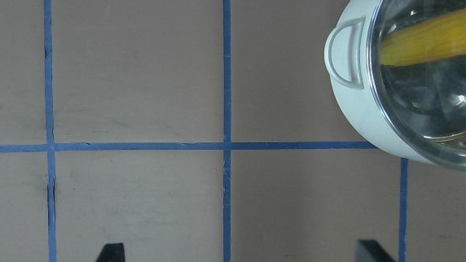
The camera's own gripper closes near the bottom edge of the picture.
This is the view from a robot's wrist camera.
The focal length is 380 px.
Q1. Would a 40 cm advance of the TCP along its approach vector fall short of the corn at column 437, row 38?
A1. No

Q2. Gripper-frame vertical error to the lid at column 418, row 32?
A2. Up 12.2 cm

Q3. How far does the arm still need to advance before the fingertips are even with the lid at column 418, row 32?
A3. Approximately 27.5 cm

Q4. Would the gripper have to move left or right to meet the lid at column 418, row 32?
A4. Right

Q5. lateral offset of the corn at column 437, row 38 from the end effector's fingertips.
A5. Right 24.3 cm

